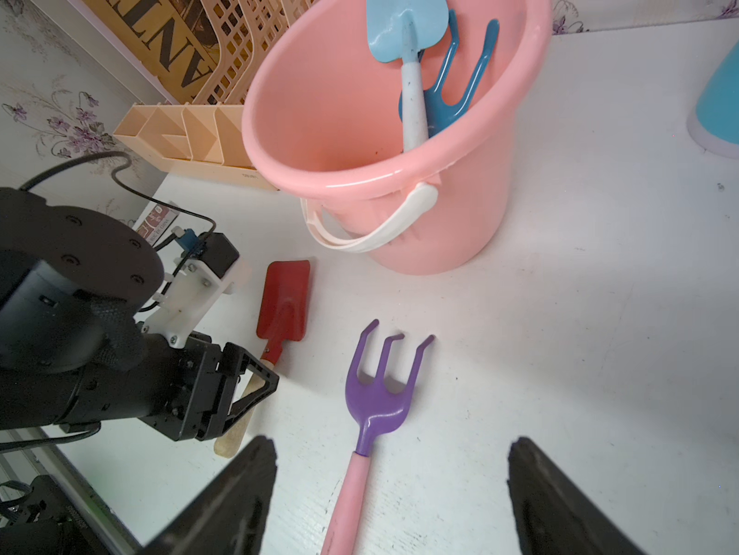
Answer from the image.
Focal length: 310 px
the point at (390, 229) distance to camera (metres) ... 0.188
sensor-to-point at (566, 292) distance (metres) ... 0.276
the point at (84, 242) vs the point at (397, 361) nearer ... point at (84, 242)
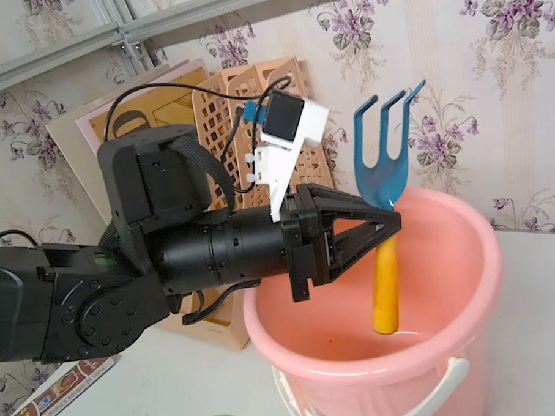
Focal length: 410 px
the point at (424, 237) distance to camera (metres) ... 0.418
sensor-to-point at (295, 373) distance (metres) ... 0.286
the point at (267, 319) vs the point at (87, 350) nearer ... point at (87, 350)
